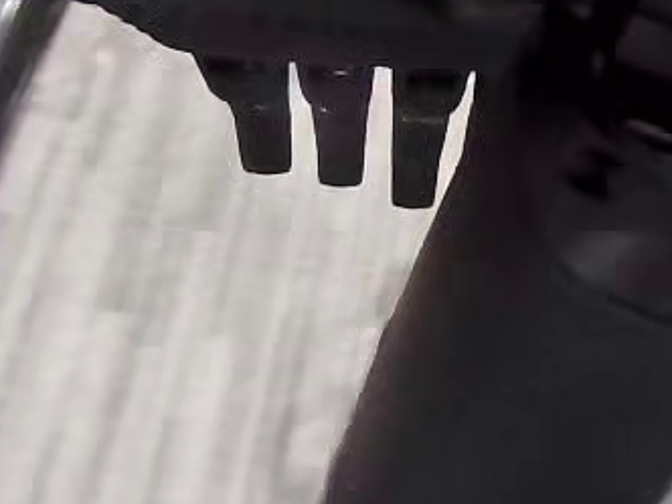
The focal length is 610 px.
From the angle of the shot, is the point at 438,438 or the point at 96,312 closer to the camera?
the point at 438,438

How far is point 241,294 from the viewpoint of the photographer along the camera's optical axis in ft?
2.16

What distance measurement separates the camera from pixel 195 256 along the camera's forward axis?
2.216 ft

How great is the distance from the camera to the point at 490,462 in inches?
3.43

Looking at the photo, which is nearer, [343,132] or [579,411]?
[579,411]

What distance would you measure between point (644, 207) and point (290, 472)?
588 millimetres

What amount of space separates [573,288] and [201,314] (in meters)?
0.62

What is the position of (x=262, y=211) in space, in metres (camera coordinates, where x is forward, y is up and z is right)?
(0.680, 0.045, -0.077)

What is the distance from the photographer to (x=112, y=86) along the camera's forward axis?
74.4 cm

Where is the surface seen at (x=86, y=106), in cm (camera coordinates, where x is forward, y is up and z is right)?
(74.0, 16.8, -28.1)

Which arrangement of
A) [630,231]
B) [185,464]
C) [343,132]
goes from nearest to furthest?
1. [630,231]
2. [343,132]
3. [185,464]

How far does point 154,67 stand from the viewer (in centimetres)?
74.5

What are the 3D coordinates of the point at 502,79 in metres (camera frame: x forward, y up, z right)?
(0.066, 0.019, 0.019)

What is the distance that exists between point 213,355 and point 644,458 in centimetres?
59.4

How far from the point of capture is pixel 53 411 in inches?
25.54

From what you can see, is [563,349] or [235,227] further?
[235,227]

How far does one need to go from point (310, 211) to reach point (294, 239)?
36mm

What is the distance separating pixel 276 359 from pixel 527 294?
1.902 ft

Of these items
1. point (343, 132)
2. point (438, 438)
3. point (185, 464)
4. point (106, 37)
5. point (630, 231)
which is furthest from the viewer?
point (106, 37)

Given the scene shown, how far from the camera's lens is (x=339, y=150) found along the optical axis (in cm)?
15.3

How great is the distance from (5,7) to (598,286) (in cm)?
78.8

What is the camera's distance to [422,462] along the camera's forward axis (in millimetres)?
94

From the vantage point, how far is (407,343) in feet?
0.29
